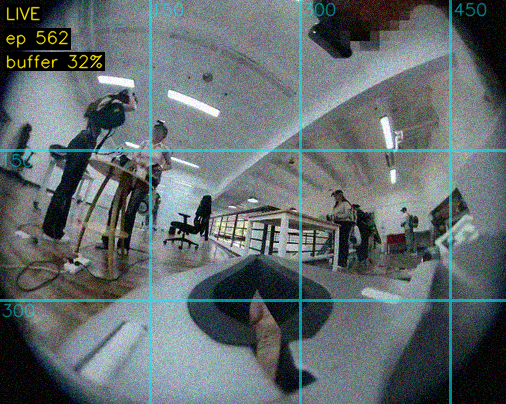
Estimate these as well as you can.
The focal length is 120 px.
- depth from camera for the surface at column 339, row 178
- 44.6 feet.
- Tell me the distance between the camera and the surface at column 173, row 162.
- 47.2 feet.
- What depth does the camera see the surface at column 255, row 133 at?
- 30.8 feet.
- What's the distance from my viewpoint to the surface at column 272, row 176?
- 51.6 feet.
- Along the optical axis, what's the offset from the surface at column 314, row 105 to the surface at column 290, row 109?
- 4.9 feet.
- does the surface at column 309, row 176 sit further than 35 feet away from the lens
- Yep.
